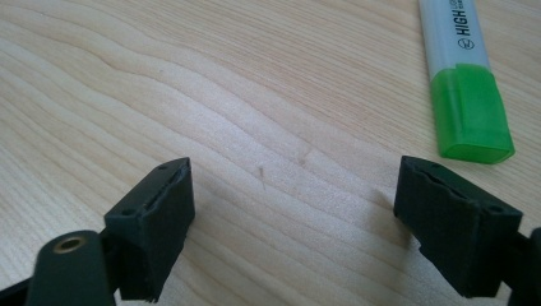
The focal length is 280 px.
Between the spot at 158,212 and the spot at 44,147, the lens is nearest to the spot at 158,212.
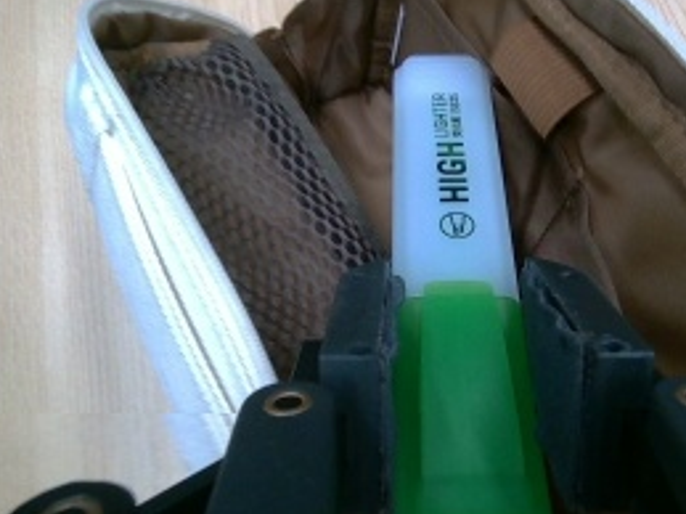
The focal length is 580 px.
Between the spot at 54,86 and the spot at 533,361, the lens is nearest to the spot at 533,361.
